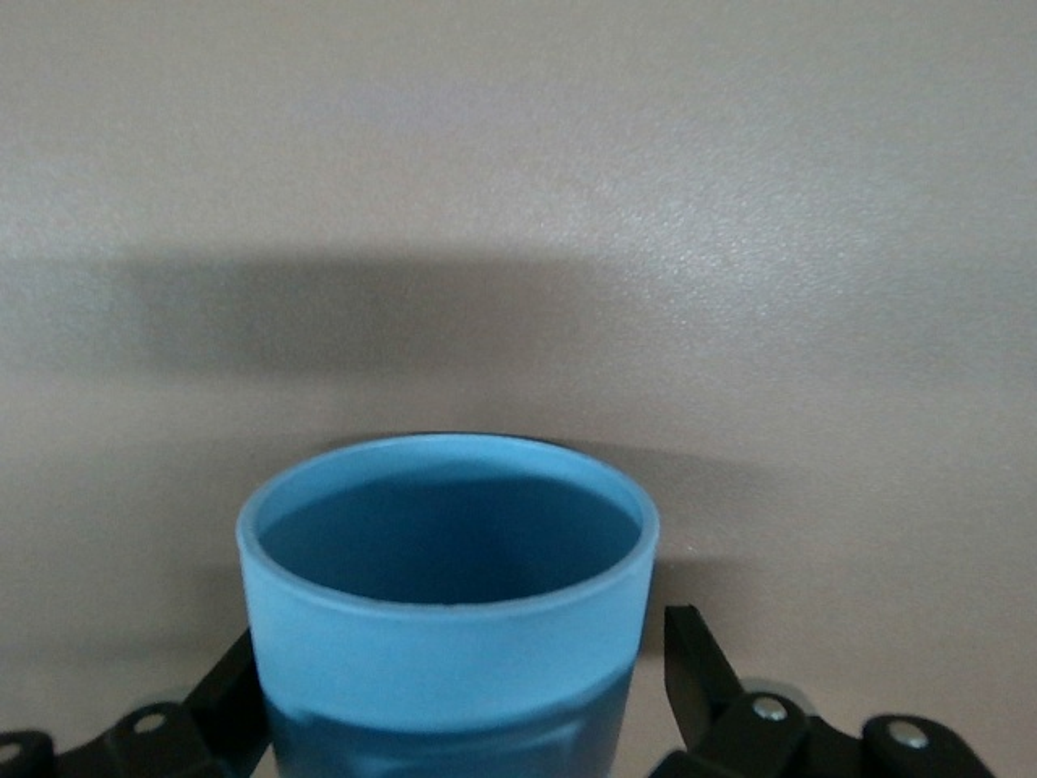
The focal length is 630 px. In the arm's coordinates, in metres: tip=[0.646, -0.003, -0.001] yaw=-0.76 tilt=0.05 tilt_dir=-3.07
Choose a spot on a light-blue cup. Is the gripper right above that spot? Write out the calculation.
Light-blue cup: at (448, 584)
Going straight down, the gripper lands at: (481, 619)
Offset right in the picture ≈ -0.008 m
Offset up in the picture ≈ 0.010 m
Picture right, in the arm's axes = (cos(yaw), sin(yaw)) = (cos(-0.76), sin(-0.76)) = (0.725, -0.689)
Picture up, in the arm's axes = (-sin(yaw), cos(yaw)) = (0.689, 0.725)
Move = offset right × picture right + offset up × picture up = -0.008 × (0.725, -0.689) + 0.010 × (0.689, 0.725) = (0.001, 0.013) m
Goal = tip + move = (0.646, -0.003) + (0.001, 0.013) = (0.647, 0.010) m
Distance to move = √(0.001² + 0.013²) = 0.013 m
Lined up (within 0.02 m)? 0.013 < 0.02, so yes
